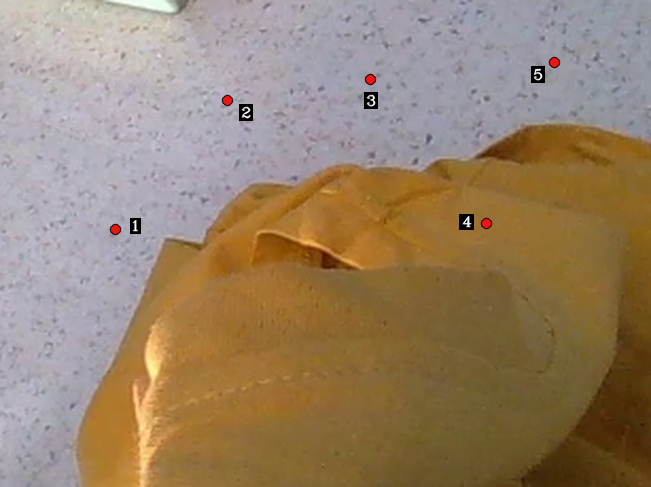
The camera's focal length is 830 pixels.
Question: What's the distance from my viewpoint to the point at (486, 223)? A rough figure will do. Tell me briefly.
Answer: About 251mm from the camera.

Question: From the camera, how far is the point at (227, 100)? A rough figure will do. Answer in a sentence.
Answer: It's about 448mm away.

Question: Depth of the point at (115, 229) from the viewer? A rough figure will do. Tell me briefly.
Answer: Close to 442mm.

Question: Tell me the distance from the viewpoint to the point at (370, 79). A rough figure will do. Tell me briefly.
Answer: Somewhere near 415mm.

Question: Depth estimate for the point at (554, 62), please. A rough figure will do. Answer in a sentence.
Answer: That's 378mm.

